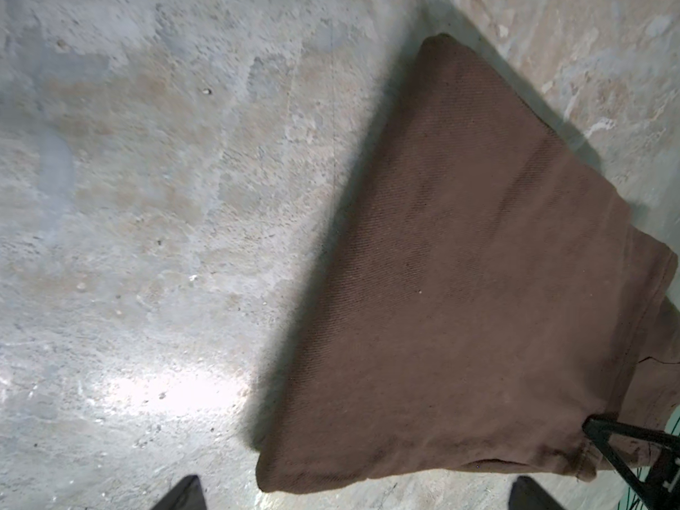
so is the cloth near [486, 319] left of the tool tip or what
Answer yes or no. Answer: No
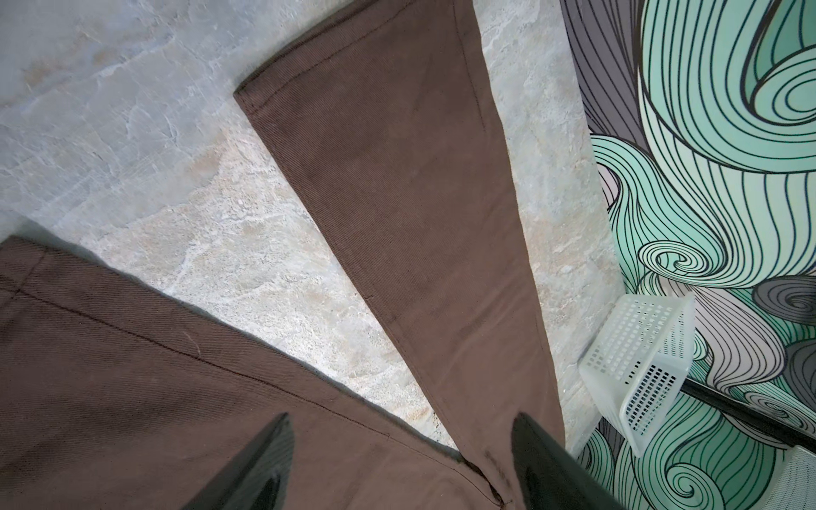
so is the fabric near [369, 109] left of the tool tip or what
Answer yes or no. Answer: Yes
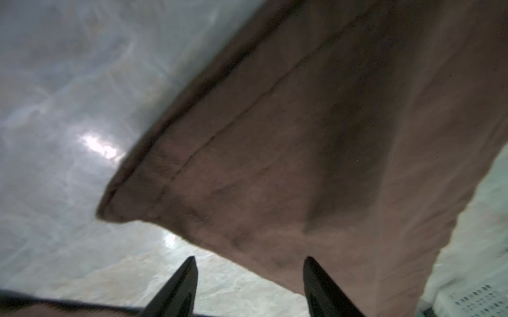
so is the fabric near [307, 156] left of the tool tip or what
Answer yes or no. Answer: No
